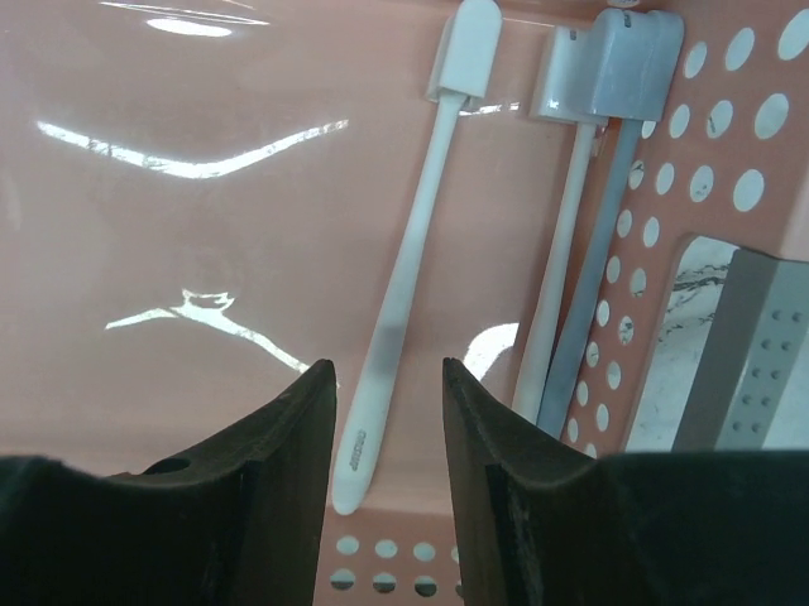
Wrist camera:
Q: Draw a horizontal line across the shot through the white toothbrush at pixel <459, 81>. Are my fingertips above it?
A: no
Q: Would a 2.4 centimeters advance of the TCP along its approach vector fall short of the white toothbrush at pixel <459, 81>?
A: yes
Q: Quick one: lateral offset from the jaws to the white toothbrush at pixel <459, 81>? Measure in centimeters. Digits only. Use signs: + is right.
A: 2.0
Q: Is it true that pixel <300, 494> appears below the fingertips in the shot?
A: yes
